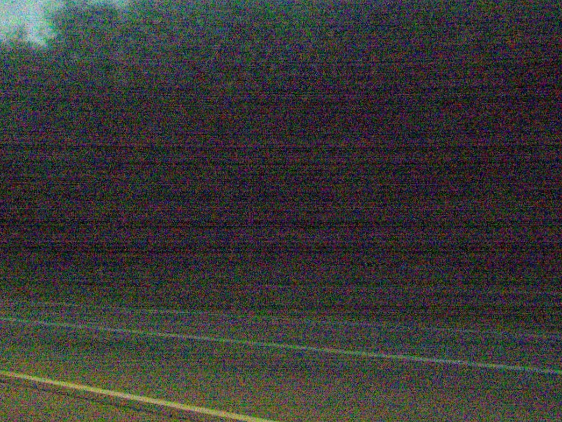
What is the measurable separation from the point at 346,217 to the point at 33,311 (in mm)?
14460

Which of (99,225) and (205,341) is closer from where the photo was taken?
(205,341)

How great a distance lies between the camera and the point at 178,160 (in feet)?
111

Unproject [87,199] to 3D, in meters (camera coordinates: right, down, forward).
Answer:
(-12.72, -0.67, 35.14)

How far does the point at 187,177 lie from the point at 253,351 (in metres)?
25.6

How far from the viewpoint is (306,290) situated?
14.3 metres

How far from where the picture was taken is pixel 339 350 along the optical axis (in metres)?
8.79

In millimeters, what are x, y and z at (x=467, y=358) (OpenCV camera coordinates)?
(2914, 2204, 8074)

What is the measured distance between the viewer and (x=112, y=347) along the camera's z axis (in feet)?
29.7

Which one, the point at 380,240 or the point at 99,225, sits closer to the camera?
the point at 380,240

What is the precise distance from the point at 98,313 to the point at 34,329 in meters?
3.40

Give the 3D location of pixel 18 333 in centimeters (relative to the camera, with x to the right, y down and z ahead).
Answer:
(-546, 246, 1086)

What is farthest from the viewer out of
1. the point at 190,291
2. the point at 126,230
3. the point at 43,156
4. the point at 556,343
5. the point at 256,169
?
the point at 43,156

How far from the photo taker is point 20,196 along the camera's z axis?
133 feet

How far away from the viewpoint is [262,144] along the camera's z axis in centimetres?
3010

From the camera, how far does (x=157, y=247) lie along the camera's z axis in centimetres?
3097

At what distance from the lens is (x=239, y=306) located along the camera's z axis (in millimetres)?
15392

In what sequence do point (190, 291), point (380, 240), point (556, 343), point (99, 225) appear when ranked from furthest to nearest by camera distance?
point (99, 225), point (380, 240), point (190, 291), point (556, 343)

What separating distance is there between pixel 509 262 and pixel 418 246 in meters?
3.65

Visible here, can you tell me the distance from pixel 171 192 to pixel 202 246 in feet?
16.9

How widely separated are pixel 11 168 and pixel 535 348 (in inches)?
1650

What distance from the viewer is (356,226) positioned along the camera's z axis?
2362 cm

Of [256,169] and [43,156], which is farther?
[43,156]
